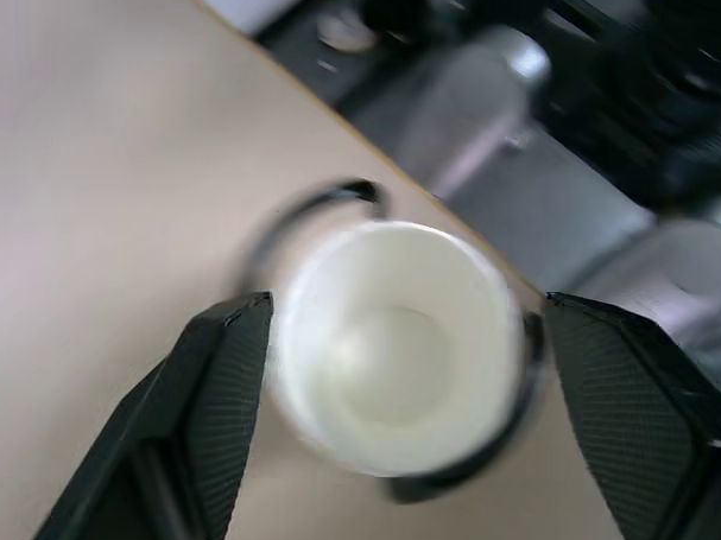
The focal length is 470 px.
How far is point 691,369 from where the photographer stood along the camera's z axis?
0.228 ft

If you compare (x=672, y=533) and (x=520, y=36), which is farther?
(x=520, y=36)

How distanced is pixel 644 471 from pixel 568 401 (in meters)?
0.026

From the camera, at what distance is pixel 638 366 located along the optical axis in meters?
0.071

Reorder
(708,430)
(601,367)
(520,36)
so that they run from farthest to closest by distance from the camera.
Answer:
1. (520,36)
2. (601,367)
3. (708,430)

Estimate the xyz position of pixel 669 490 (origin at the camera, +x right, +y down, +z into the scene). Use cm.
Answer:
(4.3, 3.0, 6.4)

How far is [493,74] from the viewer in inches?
15.19

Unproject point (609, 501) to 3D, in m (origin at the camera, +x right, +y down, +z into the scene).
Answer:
(0.042, 0.039, 0.079)

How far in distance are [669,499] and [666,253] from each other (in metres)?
0.387

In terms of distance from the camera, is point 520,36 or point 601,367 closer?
point 601,367

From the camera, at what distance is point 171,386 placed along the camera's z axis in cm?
6.5

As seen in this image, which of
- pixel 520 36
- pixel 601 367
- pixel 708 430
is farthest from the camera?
pixel 520 36

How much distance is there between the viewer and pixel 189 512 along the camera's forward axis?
6.4 cm

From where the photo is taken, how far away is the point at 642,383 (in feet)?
0.229

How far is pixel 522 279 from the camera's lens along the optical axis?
24.0 cm

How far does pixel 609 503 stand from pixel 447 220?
179 mm

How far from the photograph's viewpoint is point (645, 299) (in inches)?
16.22

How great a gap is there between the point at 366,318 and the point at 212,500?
0.453 ft

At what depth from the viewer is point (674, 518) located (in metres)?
0.064

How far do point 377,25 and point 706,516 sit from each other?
1.100 meters

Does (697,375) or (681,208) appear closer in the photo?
(697,375)

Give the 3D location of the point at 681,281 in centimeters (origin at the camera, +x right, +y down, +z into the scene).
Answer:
(26.3, 1.0, 38.3)
